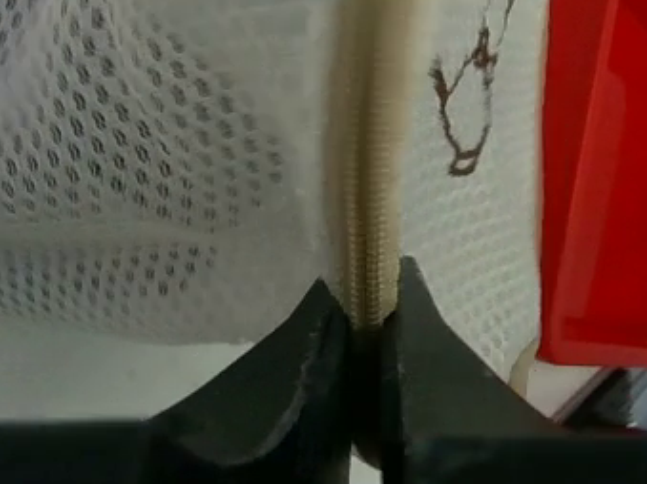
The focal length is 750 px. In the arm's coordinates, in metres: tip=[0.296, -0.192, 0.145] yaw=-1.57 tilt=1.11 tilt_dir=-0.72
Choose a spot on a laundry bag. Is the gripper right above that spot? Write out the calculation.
Laundry bag: at (90, 92)
Spot straight below the gripper: (38, 183)
Offset right in the image ≈ -0.036 m, ignoring height (the point only appears right of the landing spot because of the viewpoint)
Offset up in the image ≈ 0.033 m
Image right, in the arm's axes = (cos(yaw), sin(yaw)) = (cos(-1.57), sin(-1.57)) = (0.001, -1.000)
Image up, in the arm's axes = (-sin(yaw), cos(yaw)) = (1.000, 0.001)
Move = offset right * image right + offset up * image up = -0.036 * (0.001, -1.000) + 0.033 * (1.000, 0.001) = (0.033, 0.036) m
New position = tip + move = (0.296, -0.192) + (0.033, 0.036) = (0.329, -0.156) m
Length of the move = sqrt(0.033^2 + 0.036^2) = 0.049 m
Lined up (within 0.02 m)? 0.049 >= 0.02, so no
